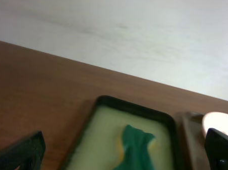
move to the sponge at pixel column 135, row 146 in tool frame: 1 inch right, then 6 inches down, then 6 inches forward
